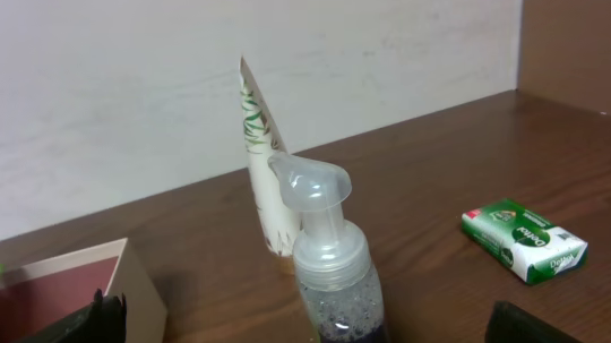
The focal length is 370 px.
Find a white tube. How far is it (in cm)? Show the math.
Position in the image: (263, 172)
Endpoints: (246, 61), (287, 256)
Size in the image = sqrt((287 - 246)^2 + (256 - 61)^2) = 199 px
True size ≈ 18.1 cm
Depth = focal length * true size / size in the image = 370 * 18.1 / 199 = 33.7 cm
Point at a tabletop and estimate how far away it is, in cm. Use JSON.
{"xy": [456, 161], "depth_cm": 50.1}
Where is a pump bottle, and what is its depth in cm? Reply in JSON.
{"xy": [329, 276], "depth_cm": 18.0}
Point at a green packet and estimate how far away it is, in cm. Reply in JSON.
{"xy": [525, 243], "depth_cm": 30.2}
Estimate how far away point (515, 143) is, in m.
0.512
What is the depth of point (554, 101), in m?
0.607
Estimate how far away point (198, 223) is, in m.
0.499
